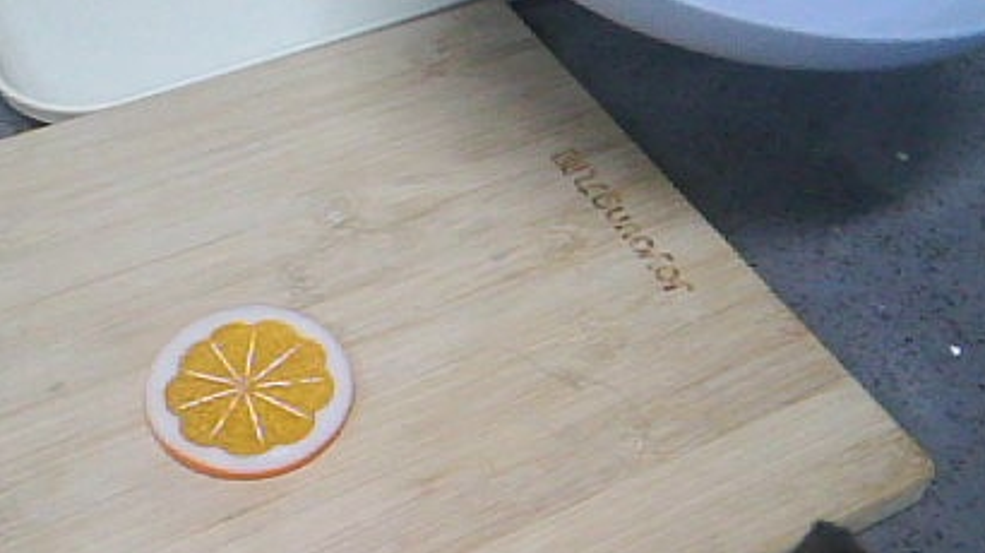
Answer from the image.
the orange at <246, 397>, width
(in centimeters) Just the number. 5.7
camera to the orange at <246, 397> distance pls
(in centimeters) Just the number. 32.6
